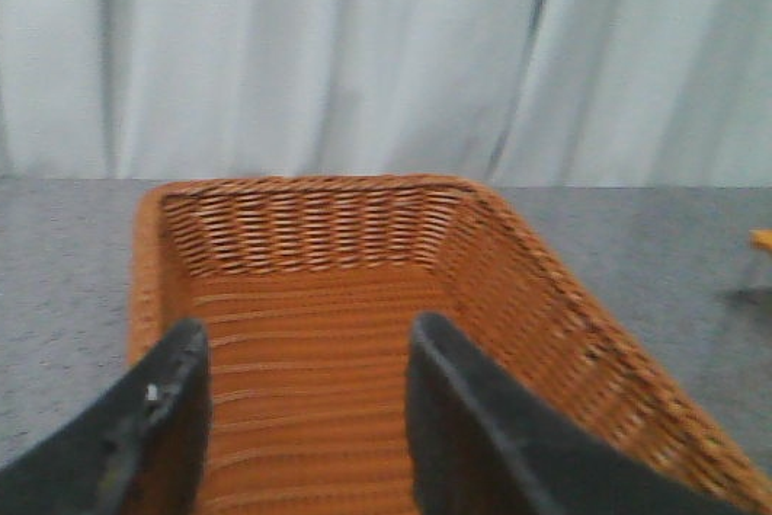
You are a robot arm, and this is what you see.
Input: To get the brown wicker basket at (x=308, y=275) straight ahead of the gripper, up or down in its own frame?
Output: Down.
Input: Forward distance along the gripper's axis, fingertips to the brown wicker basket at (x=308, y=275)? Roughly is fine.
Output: Around 33 cm.
